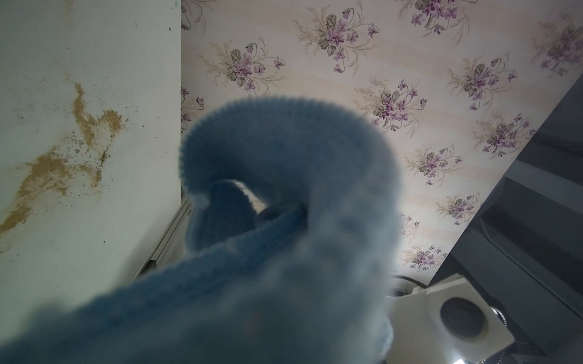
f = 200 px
For this image, determine the depth of point <349, 57>. (in metres) No need to be exact. Approximately 0.47 m.
For this image, determine the depth of point <104, 49>. (in metres) No need to be exact. Approximately 0.20 m.
For this image, determine the depth of point <477, 195>. (in metres) No need to be exact. Approximately 0.68 m.
